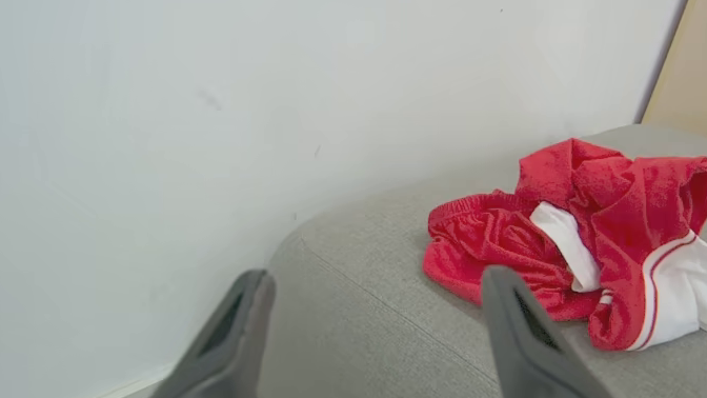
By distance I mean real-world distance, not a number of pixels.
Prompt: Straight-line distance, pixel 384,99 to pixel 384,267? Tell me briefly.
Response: 0.357 metres

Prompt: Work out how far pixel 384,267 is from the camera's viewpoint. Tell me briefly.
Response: 0.499 metres or so.

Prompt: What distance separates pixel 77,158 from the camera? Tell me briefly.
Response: Depth: 0.513 metres.

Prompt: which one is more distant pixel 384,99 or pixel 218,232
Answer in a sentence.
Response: Pixel 384,99 is more distant.

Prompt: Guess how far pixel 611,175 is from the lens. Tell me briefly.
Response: Estimated at 0.425 metres.

